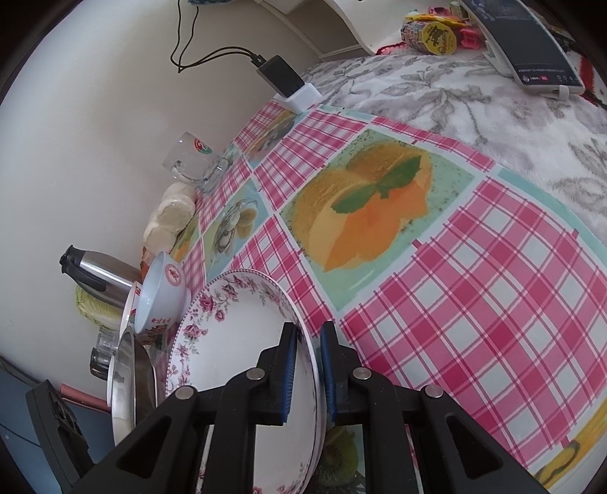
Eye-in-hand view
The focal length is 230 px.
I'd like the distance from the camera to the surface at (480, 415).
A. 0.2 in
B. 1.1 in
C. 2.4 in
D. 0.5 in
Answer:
C
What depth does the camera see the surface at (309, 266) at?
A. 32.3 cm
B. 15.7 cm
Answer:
B
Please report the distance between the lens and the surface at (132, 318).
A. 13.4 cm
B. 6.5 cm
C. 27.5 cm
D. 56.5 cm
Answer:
C
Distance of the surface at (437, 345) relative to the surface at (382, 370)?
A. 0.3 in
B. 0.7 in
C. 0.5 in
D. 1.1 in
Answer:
D
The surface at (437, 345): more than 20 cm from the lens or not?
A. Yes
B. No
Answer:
B
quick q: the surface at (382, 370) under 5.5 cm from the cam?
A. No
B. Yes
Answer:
A
